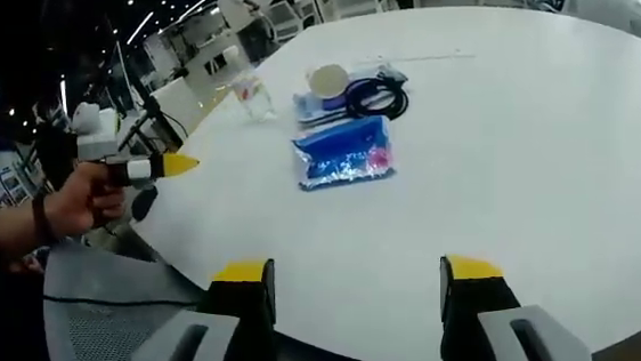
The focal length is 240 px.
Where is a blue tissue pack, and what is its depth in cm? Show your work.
Position in the image: (347, 153)
Edge pixels: (300, 160), (390, 145)
Apparent size = √((390 − 300)² + (160 − 145)²) = 91 px
Real size ≈ 12.6 cm
Distance from the camera = focal length × real size / apparent size = 240 × 12.6 / 91 = 33.2 cm
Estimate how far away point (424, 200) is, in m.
0.264
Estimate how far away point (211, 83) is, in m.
3.866
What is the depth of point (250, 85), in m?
0.433
